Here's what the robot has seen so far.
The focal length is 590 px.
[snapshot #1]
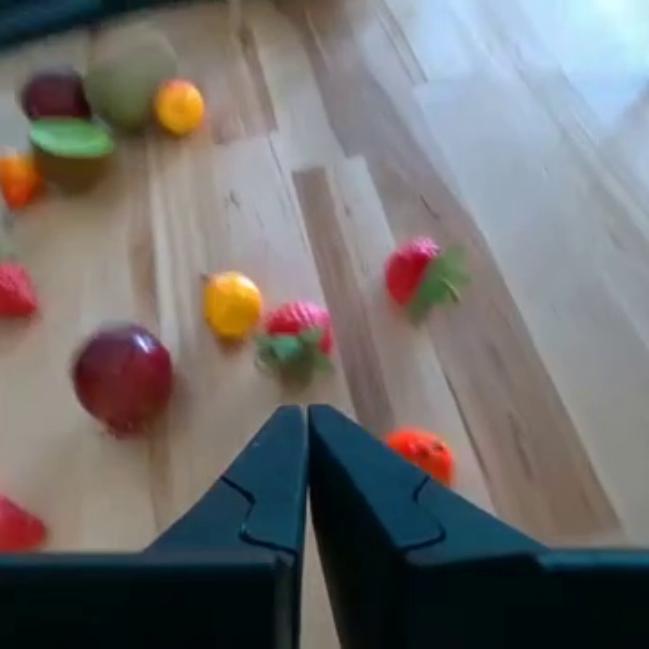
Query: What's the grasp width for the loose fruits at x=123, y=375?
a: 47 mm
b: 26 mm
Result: a
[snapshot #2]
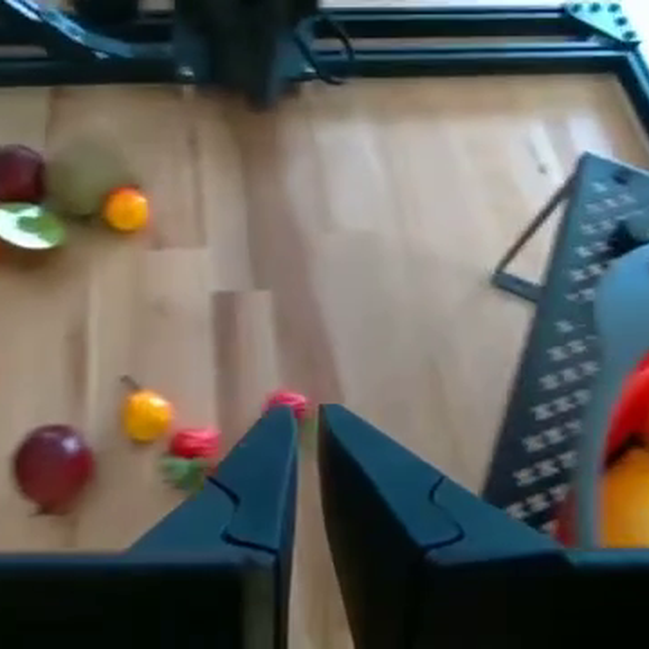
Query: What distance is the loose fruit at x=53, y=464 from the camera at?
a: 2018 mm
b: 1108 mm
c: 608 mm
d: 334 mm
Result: d
